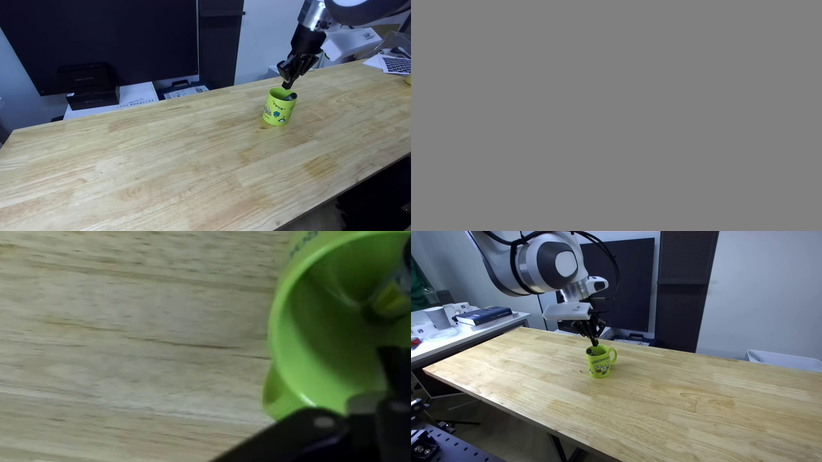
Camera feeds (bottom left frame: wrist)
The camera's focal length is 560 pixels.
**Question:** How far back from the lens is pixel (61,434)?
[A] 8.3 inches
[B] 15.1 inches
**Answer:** B

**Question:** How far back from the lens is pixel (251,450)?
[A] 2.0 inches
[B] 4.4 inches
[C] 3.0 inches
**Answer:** B

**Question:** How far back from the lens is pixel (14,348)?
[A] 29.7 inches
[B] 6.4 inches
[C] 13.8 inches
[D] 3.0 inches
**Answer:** C

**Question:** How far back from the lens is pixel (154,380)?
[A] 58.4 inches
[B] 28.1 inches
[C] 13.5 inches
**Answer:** C

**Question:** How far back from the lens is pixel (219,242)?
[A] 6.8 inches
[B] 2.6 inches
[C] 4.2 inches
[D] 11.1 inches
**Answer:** D

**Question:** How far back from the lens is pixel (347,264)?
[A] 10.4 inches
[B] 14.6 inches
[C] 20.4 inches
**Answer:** A

